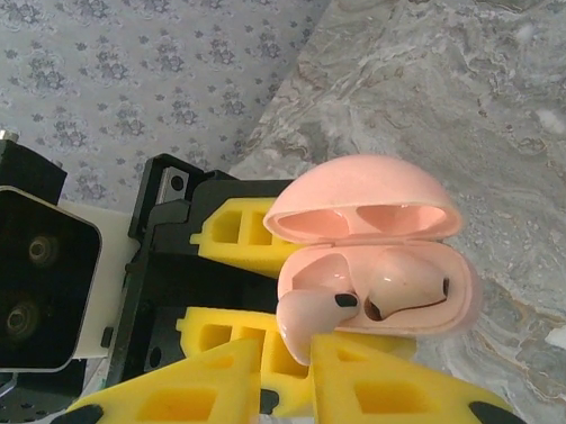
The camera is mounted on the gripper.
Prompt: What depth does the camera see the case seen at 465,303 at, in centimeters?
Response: Around 9.4 cm.

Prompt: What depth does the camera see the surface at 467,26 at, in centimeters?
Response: Around 47.4 cm.

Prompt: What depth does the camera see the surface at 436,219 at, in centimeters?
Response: Around 9.6 cm.

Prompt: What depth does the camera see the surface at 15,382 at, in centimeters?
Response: Around 22.0 cm.

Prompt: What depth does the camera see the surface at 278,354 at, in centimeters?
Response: Around 12.0 cm.

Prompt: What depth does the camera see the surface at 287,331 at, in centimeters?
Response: Around 10.1 cm.

